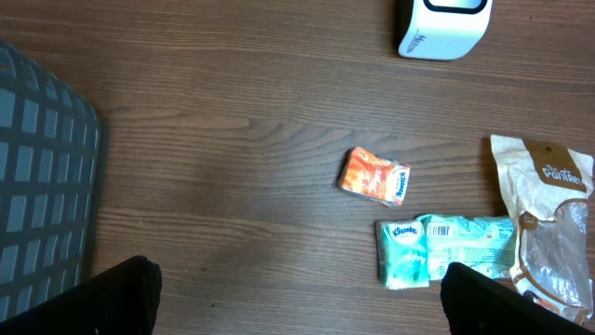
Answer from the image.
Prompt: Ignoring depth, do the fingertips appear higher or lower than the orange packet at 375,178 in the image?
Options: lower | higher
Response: lower

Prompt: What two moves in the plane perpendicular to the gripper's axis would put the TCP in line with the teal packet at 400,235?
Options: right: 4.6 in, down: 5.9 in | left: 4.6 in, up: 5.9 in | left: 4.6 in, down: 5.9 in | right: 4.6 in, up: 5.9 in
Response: right: 4.6 in, down: 5.9 in

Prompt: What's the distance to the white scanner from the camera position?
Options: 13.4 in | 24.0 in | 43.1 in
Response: 13.4 in

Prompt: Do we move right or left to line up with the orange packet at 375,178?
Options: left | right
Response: right

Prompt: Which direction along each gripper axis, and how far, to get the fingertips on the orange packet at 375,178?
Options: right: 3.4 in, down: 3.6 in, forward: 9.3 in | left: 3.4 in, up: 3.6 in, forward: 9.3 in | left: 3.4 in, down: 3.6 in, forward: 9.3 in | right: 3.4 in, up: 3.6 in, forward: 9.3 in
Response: right: 3.4 in, down: 3.6 in, forward: 9.3 in

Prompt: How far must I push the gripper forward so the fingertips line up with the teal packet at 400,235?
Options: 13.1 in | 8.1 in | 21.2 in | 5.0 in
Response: 8.1 in

